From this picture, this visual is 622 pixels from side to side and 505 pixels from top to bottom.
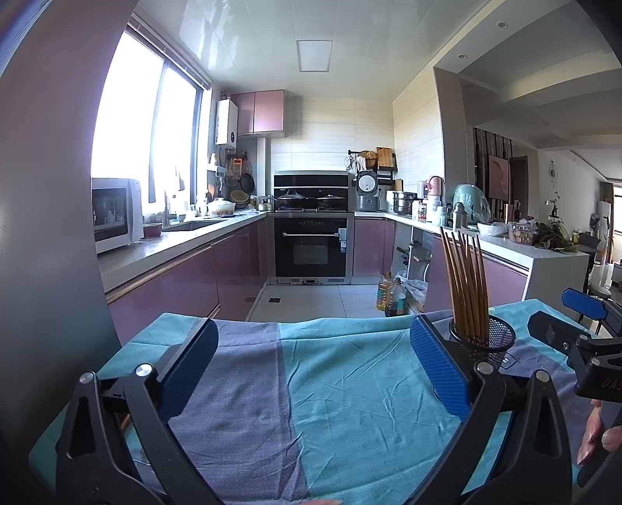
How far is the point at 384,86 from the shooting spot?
2.154 metres

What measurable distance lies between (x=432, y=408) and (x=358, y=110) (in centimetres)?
316.4

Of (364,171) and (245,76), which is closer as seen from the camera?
(245,76)

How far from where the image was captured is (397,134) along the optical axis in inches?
102.79

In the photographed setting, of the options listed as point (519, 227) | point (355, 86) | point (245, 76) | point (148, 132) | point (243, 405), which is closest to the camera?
point (243, 405)

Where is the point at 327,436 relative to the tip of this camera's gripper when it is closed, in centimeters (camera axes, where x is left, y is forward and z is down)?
(-1.5, 6.2, 15.5)

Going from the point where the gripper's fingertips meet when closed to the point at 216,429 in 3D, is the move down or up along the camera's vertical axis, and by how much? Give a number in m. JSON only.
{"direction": "down", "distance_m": 0.154}

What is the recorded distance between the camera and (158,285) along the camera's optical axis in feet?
2.033

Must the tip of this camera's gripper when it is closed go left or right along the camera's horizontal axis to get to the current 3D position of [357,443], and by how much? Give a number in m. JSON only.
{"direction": "right", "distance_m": 0.045}

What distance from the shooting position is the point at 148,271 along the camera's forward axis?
1.906 feet

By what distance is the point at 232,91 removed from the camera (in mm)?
2256

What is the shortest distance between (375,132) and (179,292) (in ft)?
9.400

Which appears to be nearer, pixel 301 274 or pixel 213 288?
pixel 213 288

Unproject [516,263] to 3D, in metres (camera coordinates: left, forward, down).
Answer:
(-0.756, 0.653, 0.045)

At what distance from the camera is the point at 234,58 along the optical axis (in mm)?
1546

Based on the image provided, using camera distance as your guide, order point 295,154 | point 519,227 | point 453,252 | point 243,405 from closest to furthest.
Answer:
point 243,405
point 453,252
point 519,227
point 295,154

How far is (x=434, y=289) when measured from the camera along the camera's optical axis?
1.387m

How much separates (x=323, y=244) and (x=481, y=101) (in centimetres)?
272.6

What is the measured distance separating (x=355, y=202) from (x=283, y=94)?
157.1cm

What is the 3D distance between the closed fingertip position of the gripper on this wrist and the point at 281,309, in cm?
197.8

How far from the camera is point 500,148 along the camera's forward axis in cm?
268.9

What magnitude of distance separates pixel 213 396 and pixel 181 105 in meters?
2.334

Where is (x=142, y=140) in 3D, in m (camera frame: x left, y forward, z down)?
(1.188, 1.223, -0.777)

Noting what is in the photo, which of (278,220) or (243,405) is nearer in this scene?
(243,405)

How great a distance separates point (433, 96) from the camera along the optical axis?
1.578 m

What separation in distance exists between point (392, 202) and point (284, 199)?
1147mm

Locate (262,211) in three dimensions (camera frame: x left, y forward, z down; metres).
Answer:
(0.545, 2.522, -0.439)
